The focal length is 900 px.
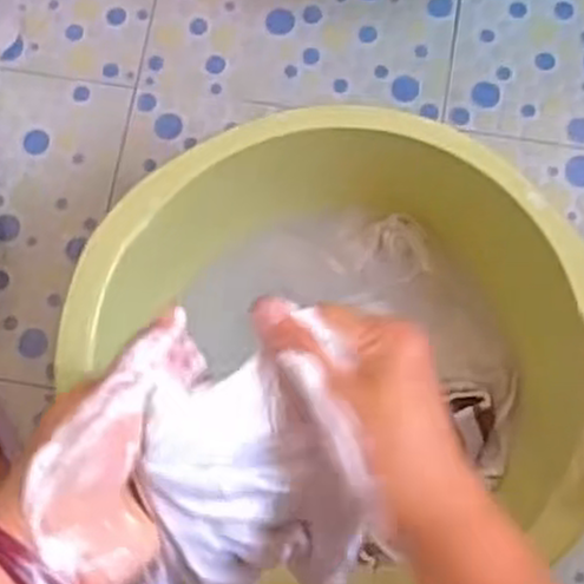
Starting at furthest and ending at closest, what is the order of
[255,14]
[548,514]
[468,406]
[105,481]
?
[255,14] → [468,406] → [548,514] → [105,481]

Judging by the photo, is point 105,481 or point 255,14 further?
point 255,14

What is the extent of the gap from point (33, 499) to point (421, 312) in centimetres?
51.0

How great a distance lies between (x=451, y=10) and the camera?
0.86 metres

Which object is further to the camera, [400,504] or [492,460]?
[492,460]

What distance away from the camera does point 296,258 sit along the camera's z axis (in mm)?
752

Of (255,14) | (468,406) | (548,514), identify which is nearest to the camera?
(548,514)

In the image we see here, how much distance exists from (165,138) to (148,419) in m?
0.54

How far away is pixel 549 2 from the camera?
0.86 meters

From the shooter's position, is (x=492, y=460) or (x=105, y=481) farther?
(x=492, y=460)

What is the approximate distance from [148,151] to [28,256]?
0.15 metres

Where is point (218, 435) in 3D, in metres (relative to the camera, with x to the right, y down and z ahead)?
(-0.030, 0.059, 0.370)

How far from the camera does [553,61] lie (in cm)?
85.1

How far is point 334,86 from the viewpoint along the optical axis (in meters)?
0.86

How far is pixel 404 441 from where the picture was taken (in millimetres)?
351

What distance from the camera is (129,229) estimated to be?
656mm

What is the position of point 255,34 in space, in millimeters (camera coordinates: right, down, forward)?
(-36, -251, 874)

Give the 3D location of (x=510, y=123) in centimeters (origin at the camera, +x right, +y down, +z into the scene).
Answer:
(20.6, -15.9, 84.4)

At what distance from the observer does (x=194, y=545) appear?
0.38 m

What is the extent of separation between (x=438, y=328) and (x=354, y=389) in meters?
0.43

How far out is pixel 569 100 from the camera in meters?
0.84

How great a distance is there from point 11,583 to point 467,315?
1.692 ft

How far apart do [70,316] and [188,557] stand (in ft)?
0.99
